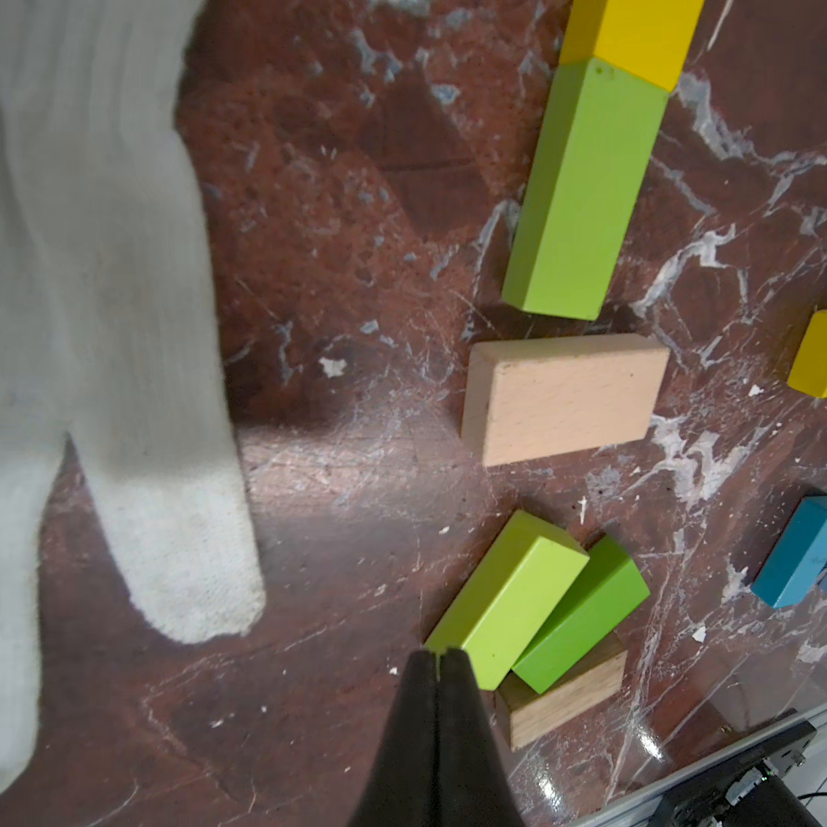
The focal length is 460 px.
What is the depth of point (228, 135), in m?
0.086
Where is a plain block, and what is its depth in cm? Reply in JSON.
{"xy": [563, 399], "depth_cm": 12.8}
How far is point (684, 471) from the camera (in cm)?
19.2
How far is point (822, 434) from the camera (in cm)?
22.6
